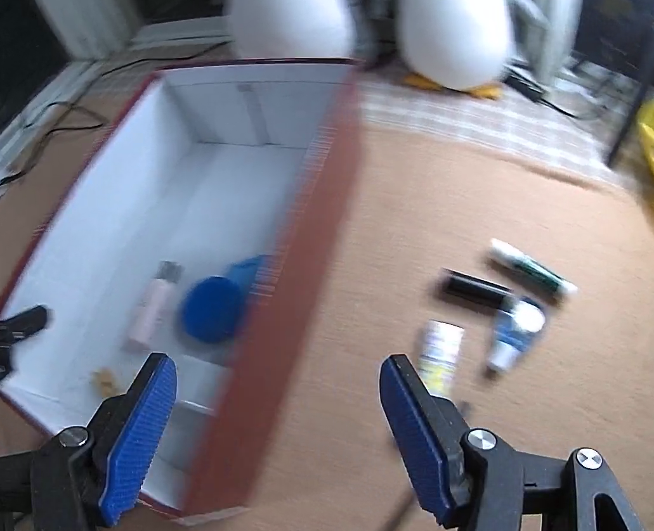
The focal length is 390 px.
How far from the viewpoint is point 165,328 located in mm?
285

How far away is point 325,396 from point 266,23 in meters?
0.365

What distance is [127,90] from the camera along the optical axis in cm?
49.1

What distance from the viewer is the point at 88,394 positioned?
261mm

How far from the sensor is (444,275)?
0.283 metres

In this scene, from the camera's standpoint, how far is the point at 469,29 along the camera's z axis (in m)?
0.309

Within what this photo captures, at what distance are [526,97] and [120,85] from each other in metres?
0.571

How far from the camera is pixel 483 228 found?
0.299 m

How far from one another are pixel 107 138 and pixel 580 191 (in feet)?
1.364

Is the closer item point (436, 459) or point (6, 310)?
point (436, 459)

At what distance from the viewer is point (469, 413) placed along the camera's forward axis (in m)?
0.231

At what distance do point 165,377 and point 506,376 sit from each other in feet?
0.730

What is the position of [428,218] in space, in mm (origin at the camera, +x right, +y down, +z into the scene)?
(83, -38, 309)

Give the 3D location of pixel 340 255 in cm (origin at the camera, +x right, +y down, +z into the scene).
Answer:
(1.0, -0.8, 30.2)

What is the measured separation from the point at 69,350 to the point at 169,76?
26.3cm

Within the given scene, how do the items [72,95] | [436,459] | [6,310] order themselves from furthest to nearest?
1. [72,95]
2. [6,310]
3. [436,459]

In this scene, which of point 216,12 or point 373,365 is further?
point 216,12

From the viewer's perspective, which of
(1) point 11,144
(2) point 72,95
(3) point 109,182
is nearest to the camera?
(3) point 109,182

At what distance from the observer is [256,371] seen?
0.605ft

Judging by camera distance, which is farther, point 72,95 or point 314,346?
point 72,95

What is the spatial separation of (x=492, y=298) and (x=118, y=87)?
586 mm

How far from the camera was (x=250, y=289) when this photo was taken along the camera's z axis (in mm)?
285

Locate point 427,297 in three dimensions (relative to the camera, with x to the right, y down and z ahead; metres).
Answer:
(0.073, 0.023, 0.276)
